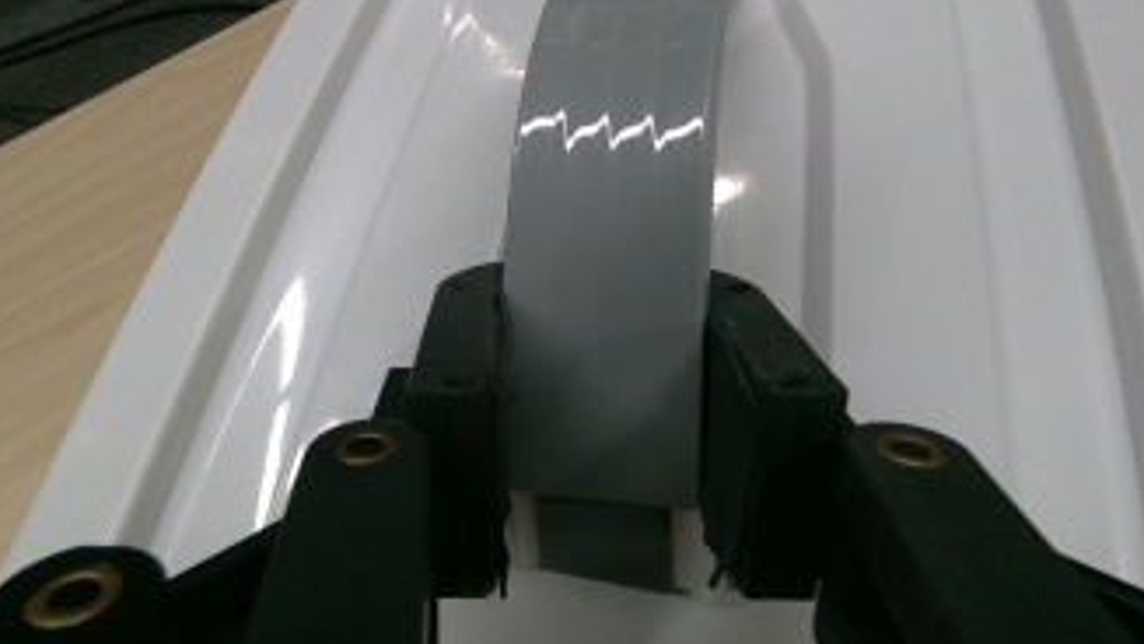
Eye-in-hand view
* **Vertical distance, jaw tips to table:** 5 inches
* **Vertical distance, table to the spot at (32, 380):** 0 inches
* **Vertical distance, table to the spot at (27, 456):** 0 inches
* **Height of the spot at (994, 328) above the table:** 2 inches
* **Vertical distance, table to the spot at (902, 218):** 2 inches
